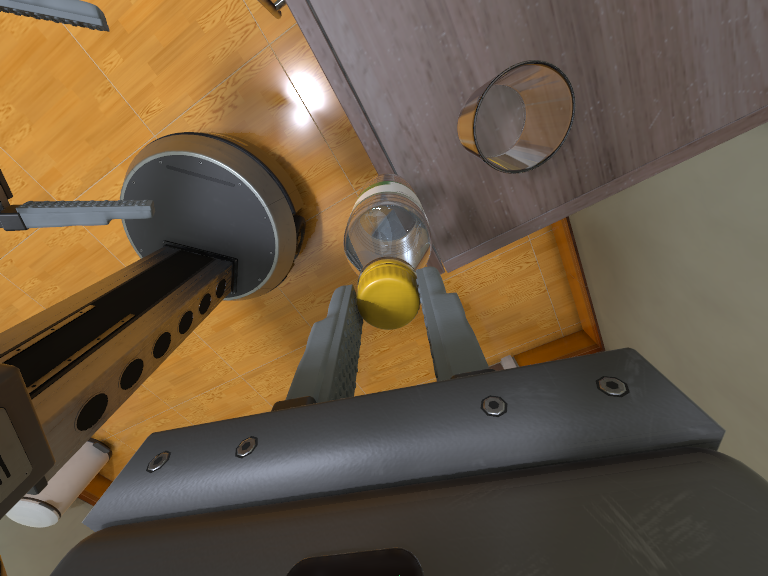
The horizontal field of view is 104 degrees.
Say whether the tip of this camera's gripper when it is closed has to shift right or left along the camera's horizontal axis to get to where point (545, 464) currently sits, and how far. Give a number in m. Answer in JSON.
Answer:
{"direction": "right", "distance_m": 0.023}

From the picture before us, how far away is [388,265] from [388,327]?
0.100ft

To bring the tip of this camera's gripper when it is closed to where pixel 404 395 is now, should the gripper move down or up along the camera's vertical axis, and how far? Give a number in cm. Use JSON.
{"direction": "down", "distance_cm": 2.0}

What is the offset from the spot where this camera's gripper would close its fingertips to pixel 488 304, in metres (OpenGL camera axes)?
(0.464, -0.071, -1.182)

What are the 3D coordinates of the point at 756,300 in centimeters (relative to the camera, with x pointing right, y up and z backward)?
(59.8, -2.0, -48.0)

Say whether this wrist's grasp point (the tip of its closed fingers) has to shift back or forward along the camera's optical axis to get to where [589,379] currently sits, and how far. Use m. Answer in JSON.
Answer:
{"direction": "back", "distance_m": 0.097}

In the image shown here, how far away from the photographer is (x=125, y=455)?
6.233 feet

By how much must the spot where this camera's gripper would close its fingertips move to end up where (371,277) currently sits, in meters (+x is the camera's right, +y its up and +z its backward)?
(-0.008, 0.008, 0.014)

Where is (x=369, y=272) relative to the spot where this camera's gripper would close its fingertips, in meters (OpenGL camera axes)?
(-0.009, 0.010, 0.008)

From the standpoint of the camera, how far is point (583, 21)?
28.1cm

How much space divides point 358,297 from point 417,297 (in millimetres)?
28

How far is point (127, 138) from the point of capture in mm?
1040

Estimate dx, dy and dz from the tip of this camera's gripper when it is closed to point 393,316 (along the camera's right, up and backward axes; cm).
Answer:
(0.2, -1.1, 0.8)

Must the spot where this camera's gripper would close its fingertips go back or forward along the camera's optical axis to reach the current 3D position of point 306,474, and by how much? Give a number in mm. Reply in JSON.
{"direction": "back", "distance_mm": 99}

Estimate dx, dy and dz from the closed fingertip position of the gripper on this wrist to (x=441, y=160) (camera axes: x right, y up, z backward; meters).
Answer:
(0.063, 0.147, -0.187)

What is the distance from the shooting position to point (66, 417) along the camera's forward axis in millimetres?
471

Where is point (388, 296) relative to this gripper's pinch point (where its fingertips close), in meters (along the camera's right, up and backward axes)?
(0.000, -0.001, 0.013)

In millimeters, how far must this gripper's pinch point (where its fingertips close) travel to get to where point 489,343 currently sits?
1406

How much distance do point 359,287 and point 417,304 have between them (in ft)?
0.095

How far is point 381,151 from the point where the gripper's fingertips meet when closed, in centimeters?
24.3
